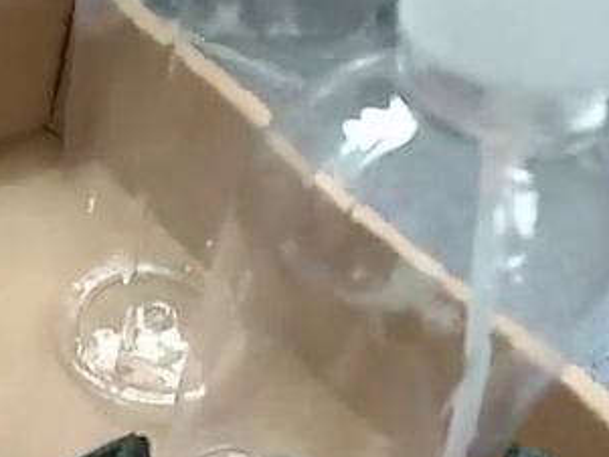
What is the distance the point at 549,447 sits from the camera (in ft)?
0.507

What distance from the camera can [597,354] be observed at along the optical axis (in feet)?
0.723

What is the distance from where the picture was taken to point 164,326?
0.186 m

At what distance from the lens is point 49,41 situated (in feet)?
0.655

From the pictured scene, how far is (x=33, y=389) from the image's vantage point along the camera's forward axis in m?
0.166

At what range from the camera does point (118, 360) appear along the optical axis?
17.6 cm

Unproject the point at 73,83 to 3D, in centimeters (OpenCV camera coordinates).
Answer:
(-5.2, -3.3, 20.6)

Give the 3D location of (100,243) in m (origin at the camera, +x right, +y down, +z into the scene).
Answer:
(-0.045, 0.003, 0.198)

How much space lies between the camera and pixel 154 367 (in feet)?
0.582

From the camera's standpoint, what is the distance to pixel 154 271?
196 mm

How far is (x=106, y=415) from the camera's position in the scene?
0.548ft
